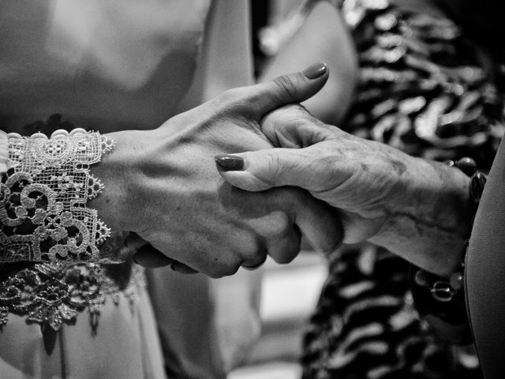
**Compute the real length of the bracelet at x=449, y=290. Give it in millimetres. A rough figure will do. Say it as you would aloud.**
ninety-eight millimetres

